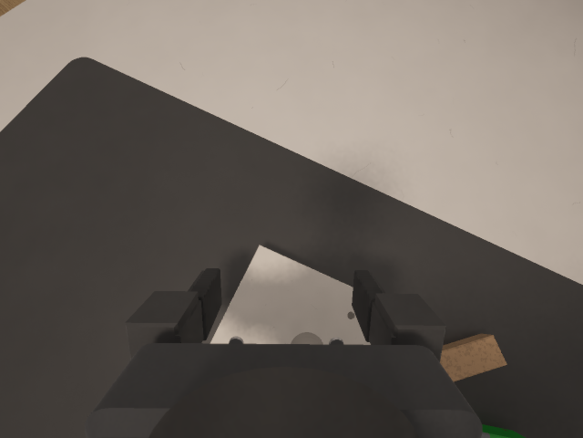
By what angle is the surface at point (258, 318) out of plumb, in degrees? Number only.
90
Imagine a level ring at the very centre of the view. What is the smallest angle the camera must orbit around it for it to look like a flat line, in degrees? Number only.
72
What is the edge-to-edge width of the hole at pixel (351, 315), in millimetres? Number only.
5
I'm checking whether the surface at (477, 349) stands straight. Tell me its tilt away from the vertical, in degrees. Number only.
90
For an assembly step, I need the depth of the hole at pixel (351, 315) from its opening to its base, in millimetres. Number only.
4
